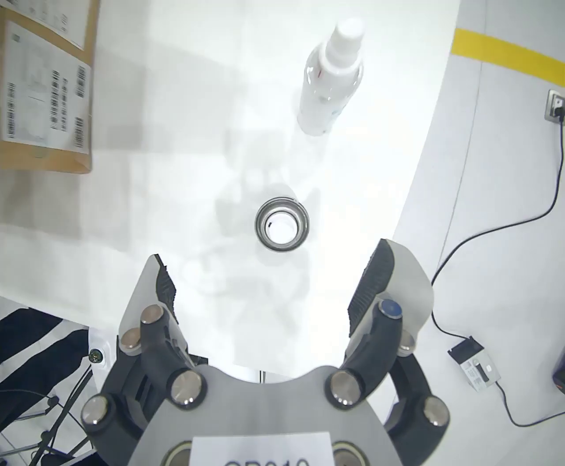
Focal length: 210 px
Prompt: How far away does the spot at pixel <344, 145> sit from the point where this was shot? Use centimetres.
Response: 23.9 centimetres.

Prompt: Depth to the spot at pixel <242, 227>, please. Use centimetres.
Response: 26.4 centimetres.

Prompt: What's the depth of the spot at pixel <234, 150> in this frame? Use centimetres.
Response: 24.5 centimetres.

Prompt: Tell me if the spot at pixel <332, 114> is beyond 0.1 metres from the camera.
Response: Yes.

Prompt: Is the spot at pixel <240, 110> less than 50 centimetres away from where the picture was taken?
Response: Yes.

